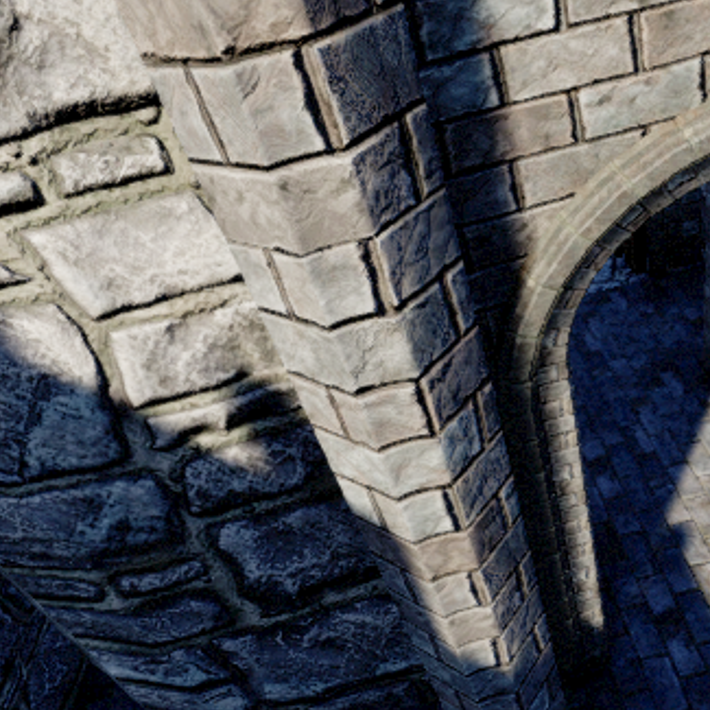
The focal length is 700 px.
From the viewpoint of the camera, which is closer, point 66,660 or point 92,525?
point 92,525

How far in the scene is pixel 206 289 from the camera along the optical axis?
2.65m

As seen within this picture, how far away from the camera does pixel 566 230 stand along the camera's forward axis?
238 cm

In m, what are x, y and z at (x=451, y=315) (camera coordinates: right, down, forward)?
(0.32, -0.12, 2.20)

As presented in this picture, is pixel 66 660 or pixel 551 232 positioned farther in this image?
pixel 66 660

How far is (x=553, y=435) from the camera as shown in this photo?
3005mm

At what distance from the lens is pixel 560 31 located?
6.92 feet

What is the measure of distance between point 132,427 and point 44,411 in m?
0.31

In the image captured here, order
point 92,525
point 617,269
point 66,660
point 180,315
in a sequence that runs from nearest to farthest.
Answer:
point 180,315, point 92,525, point 66,660, point 617,269

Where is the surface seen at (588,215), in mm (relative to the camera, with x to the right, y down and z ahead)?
(819, -484, 2348)

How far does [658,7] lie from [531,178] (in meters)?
0.63

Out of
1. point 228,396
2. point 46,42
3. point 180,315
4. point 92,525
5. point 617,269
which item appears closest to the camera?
point 46,42

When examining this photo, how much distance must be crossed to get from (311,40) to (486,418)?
1369 mm

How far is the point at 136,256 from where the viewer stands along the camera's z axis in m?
2.58

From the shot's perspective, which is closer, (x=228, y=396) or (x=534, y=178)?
(x=534, y=178)

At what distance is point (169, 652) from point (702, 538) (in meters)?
3.48

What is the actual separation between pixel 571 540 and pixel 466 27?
245cm

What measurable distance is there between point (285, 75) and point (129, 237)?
106cm

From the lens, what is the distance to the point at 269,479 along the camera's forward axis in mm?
3176

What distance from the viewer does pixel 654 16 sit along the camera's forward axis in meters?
2.08

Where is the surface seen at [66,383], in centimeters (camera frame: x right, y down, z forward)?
(-104, 12, 287)

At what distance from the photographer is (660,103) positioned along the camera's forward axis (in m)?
2.22

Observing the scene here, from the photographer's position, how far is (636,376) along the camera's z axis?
6083 millimetres
